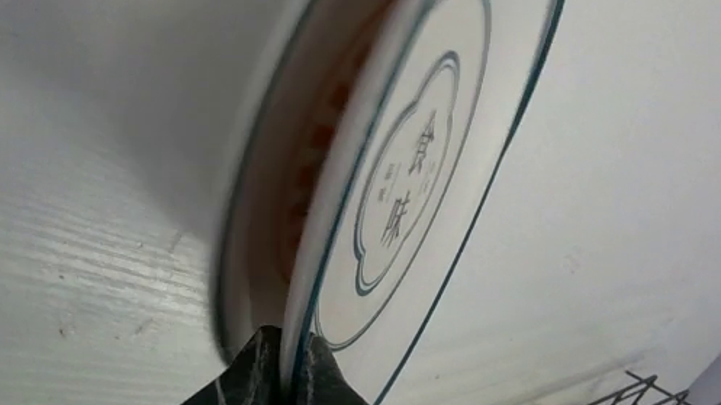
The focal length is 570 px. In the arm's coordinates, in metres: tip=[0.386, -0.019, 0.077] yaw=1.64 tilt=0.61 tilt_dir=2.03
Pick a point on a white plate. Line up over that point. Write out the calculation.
White plate: at (444, 87)
Spot straight below the gripper: (194, 232)
Error right in the picture ≈ 0.096 m
Error up in the picture ≈ 0.034 m
Picture right, in the arm's axes = (cos(yaw), sin(yaw)) = (cos(1.64), sin(1.64)) = (-0.069, 0.998)
Picture up, in the arm's axes = (-sin(yaw), cos(yaw)) = (-0.998, -0.069)
Move = error right × picture right + error up × picture up = 0.096 × (-0.069, 0.998) + 0.034 × (-0.998, -0.069) = (-0.041, 0.093) m
Target = tip + move = (0.386, -0.019) + (-0.041, 0.093) = (0.345, 0.074) m
Length of the move = √((-0.041)² + 0.093²) = 0.102 m
Lined up already (within 0.02 m)? 0.102 ≥ 0.02, so no
